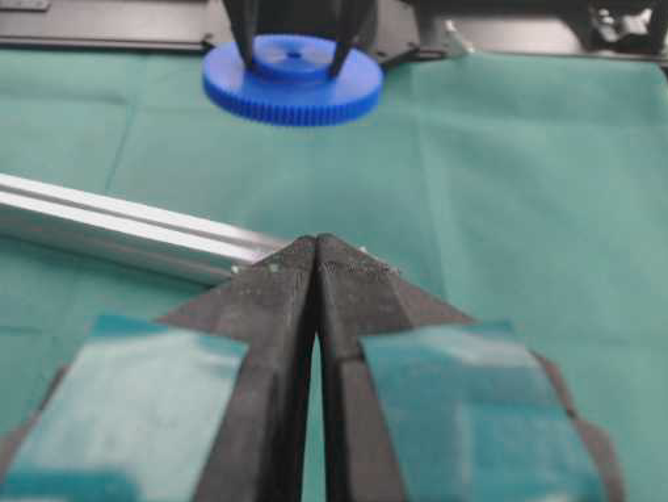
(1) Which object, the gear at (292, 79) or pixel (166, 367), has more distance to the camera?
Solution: gear at (292, 79)
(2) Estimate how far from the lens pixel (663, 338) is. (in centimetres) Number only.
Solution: 47.3
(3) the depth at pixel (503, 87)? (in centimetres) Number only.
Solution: 64.5
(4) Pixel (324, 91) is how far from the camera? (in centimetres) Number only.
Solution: 45.1
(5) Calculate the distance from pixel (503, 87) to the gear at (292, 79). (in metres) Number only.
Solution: 0.247
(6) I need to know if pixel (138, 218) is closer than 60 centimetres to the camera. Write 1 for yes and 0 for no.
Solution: 1
